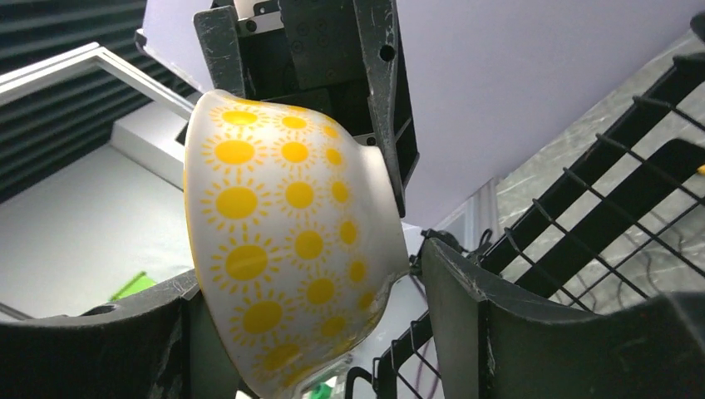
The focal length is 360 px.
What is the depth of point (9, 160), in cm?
244.0
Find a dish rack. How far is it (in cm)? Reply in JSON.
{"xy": [586, 240], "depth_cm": 20.0}
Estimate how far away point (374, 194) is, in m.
0.127
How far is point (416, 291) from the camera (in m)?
0.828
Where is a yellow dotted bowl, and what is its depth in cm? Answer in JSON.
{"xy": [299, 249], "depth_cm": 10.2}
